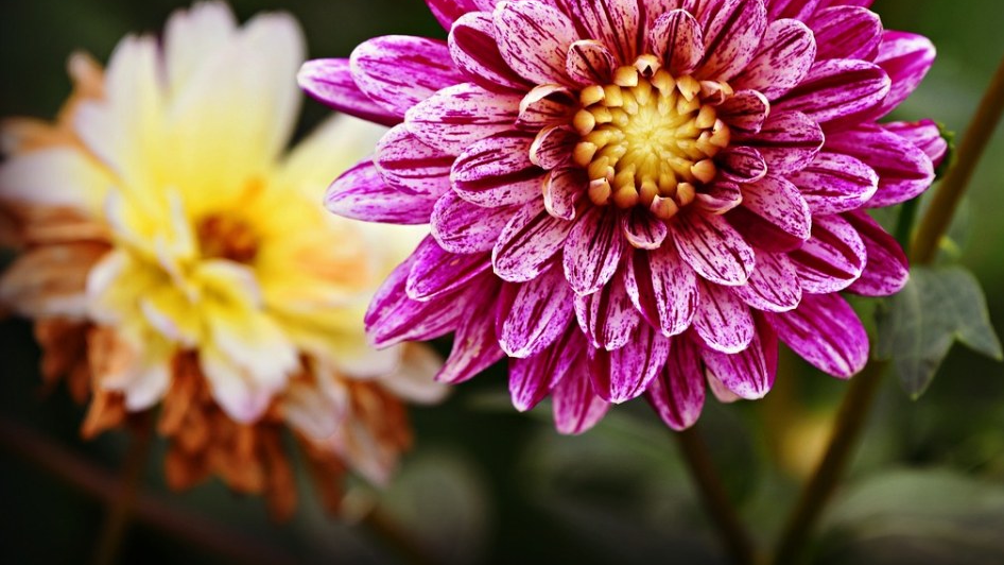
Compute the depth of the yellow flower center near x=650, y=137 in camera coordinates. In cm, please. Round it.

28

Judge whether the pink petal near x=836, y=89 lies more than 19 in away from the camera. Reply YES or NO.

NO

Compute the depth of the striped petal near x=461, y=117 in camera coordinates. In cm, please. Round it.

27

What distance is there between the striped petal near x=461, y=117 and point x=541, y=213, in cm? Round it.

2

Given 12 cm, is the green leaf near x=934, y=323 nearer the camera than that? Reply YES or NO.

NO

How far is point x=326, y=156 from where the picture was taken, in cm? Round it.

35

